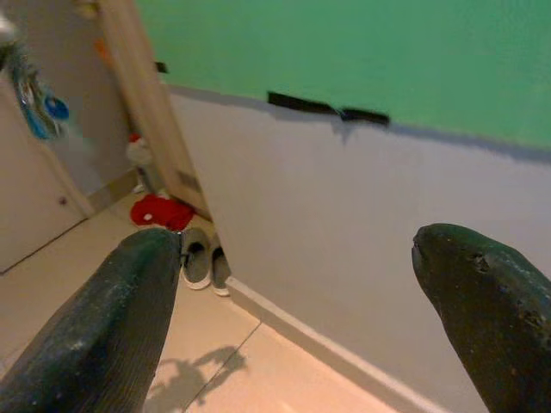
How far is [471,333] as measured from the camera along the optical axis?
0.251 ft

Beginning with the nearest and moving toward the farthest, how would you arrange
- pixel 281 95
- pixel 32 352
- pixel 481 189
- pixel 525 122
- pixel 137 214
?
pixel 32 352 → pixel 525 122 → pixel 481 189 → pixel 281 95 → pixel 137 214

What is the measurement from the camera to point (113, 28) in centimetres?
88.9

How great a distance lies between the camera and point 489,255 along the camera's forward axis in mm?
73

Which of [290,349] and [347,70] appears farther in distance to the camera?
[290,349]

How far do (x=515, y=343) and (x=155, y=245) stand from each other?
78 mm

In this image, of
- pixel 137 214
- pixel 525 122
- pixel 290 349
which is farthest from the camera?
pixel 137 214

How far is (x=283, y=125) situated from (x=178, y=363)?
2.291 feet

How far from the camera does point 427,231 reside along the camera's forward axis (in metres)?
0.094

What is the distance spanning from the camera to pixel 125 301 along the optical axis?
65 millimetres

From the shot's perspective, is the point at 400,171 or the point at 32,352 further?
the point at 400,171

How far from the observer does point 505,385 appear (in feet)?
0.217

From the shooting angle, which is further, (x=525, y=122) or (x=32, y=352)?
(x=525, y=122)

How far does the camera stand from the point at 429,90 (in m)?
0.318

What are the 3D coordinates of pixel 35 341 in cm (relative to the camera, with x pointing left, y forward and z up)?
(4.0, 5.8, -2.3)

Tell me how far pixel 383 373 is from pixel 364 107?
1.829 ft

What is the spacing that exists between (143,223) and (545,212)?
1231 millimetres

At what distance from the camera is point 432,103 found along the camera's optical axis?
32.3 centimetres

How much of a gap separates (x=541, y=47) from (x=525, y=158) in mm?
92

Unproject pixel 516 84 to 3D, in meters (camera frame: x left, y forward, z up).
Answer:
(-0.191, 0.272, 0.094)

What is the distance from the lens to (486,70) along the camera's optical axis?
10.98 inches

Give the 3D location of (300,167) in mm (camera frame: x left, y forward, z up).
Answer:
(-37, 502, 52)

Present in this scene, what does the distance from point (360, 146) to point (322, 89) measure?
7.9 cm
